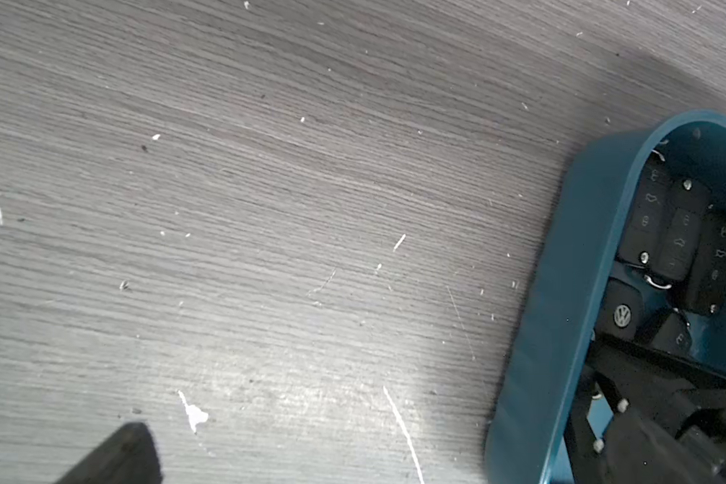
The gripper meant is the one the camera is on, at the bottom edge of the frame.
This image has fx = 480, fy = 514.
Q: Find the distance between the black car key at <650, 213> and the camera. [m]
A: 0.288 m
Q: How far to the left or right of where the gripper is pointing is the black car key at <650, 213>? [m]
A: 0.165 m right
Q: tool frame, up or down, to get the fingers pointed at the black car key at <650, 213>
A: down
